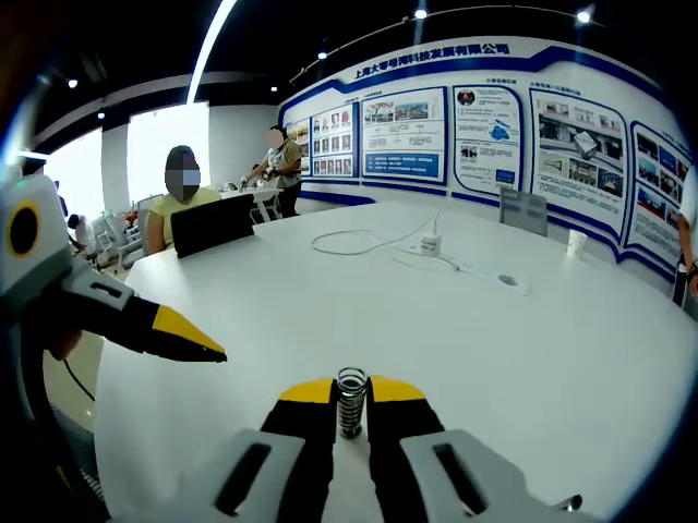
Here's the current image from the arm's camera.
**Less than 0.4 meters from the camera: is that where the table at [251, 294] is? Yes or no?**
yes

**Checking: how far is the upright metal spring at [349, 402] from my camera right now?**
0.105 meters

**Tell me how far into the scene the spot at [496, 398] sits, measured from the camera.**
0.147 meters

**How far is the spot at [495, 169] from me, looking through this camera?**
1.605 meters

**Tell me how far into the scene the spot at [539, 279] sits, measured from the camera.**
0.347 meters

